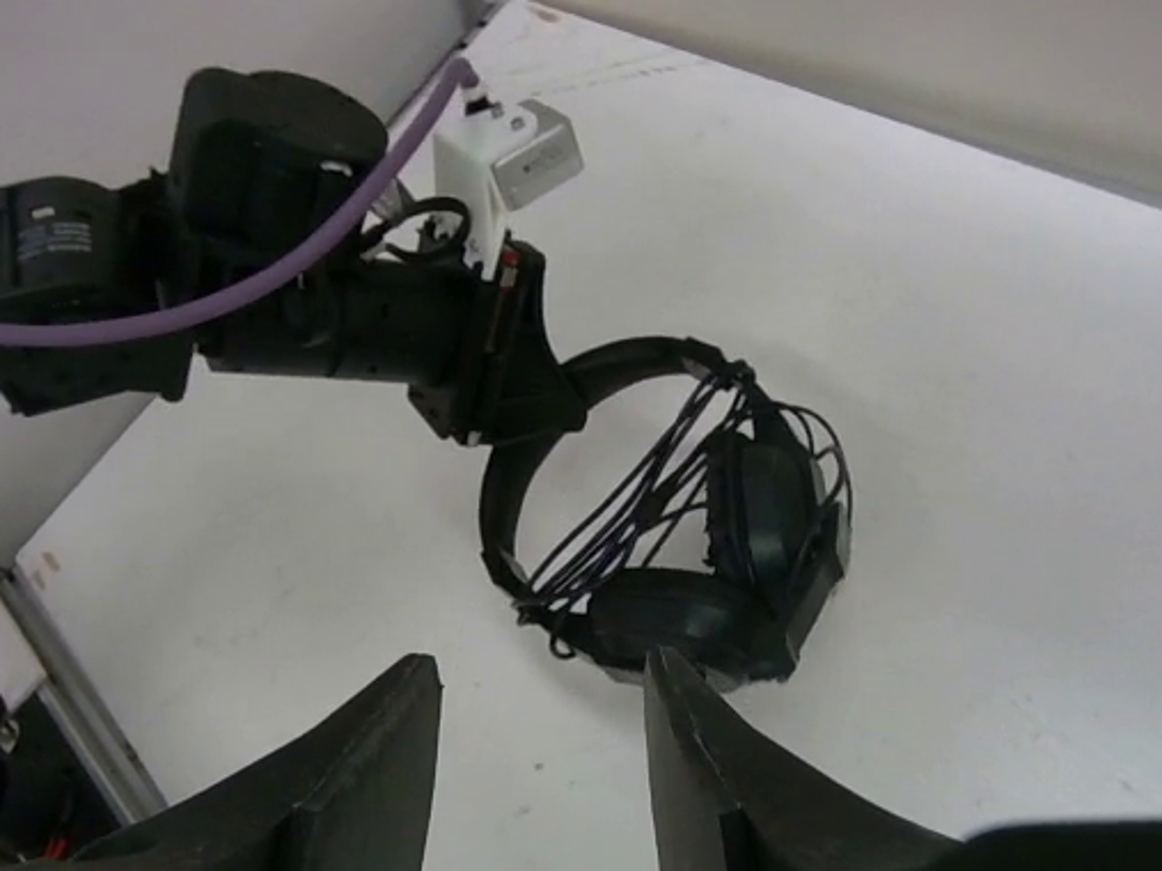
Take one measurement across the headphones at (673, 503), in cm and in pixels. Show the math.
Actual size ≈ 16.3 cm
Opposite edges: (591, 660), (746, 365)
Size in pixels = √((746 − 591)² + (660 − 365)²) = 333 px
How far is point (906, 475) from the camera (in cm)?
52.4
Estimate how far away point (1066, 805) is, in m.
0.43
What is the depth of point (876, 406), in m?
0.55
